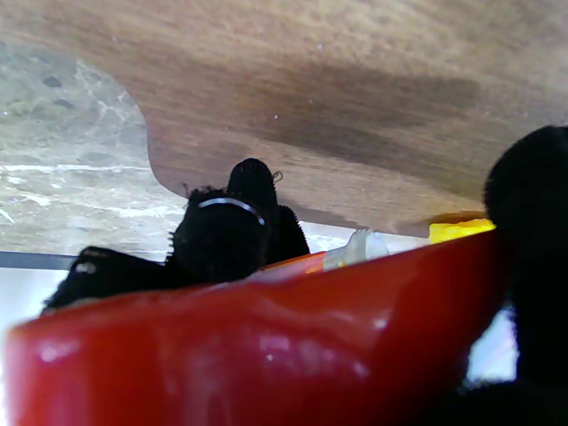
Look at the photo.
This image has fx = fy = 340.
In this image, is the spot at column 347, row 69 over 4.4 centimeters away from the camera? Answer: Yes
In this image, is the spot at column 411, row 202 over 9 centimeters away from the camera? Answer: Yes
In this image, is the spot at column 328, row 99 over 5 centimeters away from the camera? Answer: Yes
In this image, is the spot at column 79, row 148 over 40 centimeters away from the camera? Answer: No
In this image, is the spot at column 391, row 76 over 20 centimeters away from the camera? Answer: No
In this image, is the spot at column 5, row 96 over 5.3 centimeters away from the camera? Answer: Yes
